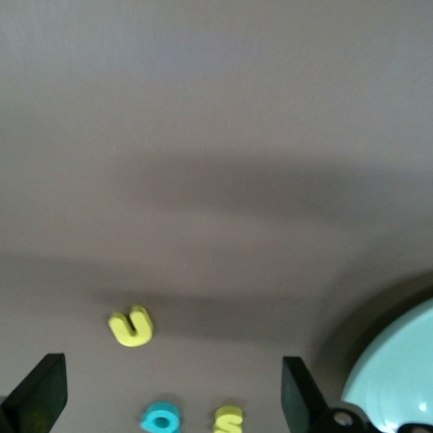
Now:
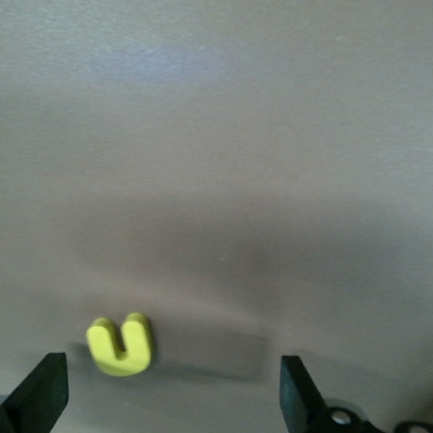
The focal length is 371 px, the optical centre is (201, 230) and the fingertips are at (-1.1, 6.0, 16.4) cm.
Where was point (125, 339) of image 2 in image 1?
[133, 323]
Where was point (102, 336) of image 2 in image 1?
[118, 323]
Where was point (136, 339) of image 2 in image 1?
[141, 321]
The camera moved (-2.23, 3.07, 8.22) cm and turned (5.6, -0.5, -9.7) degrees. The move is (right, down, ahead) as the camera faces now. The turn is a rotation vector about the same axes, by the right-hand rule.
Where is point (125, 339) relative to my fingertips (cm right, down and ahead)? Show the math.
Same point in image 1: (133, 323)
Lens distortion: small, but the parallax is too slight for a reliable depth
Estimated depth: about 15.0 cm
Right of the camera = (x - centre x) * depth / focal length = (125 - 201) * 15.0 / 371 = -3.1 cm
Down from the camera = (y - centre y) * depth / focal length = (339 - 230) * 15.0 / 371 = 4.4 cm
From the fingertips = (right, down, depth) - fingertips = (-3.1, 4.4, 15.0) - (-1.1, 6.0, 16.4) = (-2.0, -1.6, -1.4) cm
Is that point where the fingertips would close? maybe
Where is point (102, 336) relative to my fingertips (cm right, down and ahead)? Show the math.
Same point in image 1: (118, 323)
Lens distortion: small, but the parallax is too slight for a reliable depth
Estimated depth: about 14.9 cm
Right of the camera = (x - centre x) * depth / focal length = (102 - 201) * 14.9 / 371 = -4.0 cm
Down from the camera = (y - centre y) * depth / focal length = (336 - 230) * 14.9 / 371 = 4.3 cm
From the fingertips = (right, down, depth) - fingertips = (-4.0, 4.3, 14.9) - (-1.1, 6.0, 16.4) = (-2.9, -1.7, -1.5) cm
Is that point where the fingertips would close? no
